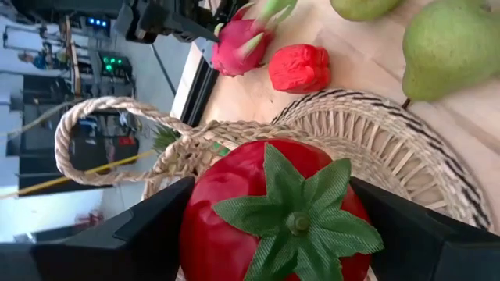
Question: With the wrist camera held in place, toward which side should the yellow-green pear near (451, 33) be moved to centre it horizontally in the image?
Answer: left

Question: Quick check: is the red pepper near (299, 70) narrow enough for fingers that open to 110 millimetres?
Answer: yes

Question: If someone dragged the red pepper to the green calyx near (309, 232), would that drag bring the object closer to the camera or farther from it?
Answer: closer

Question: Locate the tomato near (217, 247) first; is the red pepper on its left or right side in the image?
Answer: right

Question: Does the red pepper need to move down or up in the image so that it reaches the green calyx?
Answer: down

